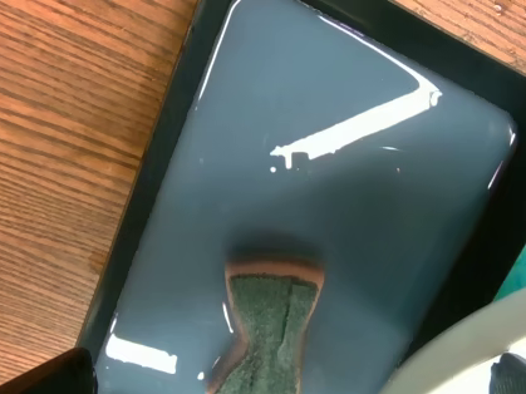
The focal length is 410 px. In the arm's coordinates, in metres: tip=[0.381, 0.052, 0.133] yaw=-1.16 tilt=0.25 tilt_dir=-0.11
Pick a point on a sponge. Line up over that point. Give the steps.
Sponge: at (274, 287)
Where the gripper would land: (262, 229)
Gap right in the image ≈ 0.005 m
Gap up in the image ≈ -0.024 m
Image right, in the arm's axes = (cos(yaw), sin(yaw)) = (cos(-1.16), sin(-1.16)) = (0.399, -0.917)
Image up, in the arm's axes = (-sin(yaw), cos(yaw)) = (0.917, 0.399)
Move = gap right * image right + gap up * image up = 0.005 * (0.399, -0.917) + (-0.024) * (0.917, 0.399) = (-0.020, -0.014) m
Target = tip + move = (0.381, 0.052) + (-0.020, -0.014) = (0.361, 0.038) m
Length of the move = sqrt((-0.020)^2 + (-0.014)^2) = 0.024 m
Lined up to begin with (within 0.02 m)? 0.024 >= 0.02, so no
